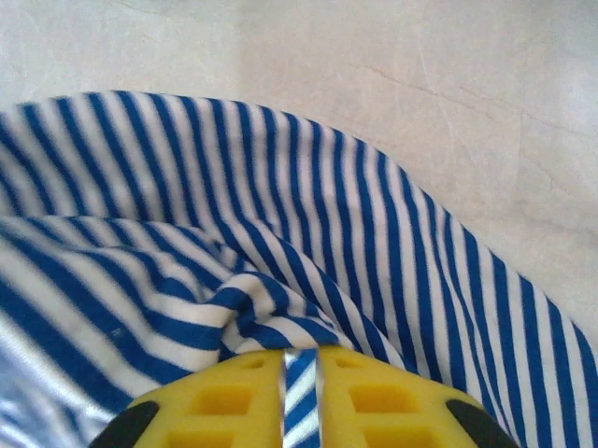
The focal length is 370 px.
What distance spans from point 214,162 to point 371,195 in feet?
0.225

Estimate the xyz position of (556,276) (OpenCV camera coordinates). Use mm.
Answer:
(110, 22, 153)

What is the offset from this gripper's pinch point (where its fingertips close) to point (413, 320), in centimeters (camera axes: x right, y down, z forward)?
(4.7, 0.4, 5.7)

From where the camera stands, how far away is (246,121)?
15.4 centimetres

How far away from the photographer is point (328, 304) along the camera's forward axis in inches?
5.62

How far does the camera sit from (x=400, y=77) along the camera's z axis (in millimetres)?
177

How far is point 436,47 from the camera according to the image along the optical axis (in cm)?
17.4

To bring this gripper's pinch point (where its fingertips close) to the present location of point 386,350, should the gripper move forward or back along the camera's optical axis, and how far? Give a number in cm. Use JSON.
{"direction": "forward", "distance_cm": 4.6}

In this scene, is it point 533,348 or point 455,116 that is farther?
point 455,116

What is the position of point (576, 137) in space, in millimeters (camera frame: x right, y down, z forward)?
(120, -37, 155)

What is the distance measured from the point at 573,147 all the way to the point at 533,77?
0.035m

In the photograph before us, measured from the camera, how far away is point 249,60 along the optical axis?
0.200 meters

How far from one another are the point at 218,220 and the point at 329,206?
0.048 metres

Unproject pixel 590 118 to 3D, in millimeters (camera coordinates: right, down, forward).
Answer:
(126, -46, 154)

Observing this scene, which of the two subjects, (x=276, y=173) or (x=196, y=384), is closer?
(x=196, y=384)

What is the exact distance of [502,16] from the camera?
0.548 ft

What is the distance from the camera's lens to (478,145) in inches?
6.52

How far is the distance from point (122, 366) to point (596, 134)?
196 mm

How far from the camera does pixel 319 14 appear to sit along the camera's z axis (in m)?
0.191

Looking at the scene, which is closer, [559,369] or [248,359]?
[248,359]

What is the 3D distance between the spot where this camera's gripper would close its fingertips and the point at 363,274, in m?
0.071

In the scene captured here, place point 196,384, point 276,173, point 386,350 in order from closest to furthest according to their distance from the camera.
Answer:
point 196,384
point 386,350
point 276,173

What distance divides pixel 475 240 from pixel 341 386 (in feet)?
0.386

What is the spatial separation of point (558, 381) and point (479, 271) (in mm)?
51

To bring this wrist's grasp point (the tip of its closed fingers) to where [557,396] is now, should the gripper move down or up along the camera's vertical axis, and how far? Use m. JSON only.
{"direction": "down", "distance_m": 0.033}

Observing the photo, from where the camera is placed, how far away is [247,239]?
0.498 feet

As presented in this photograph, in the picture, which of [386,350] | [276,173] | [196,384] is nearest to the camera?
[196,384]
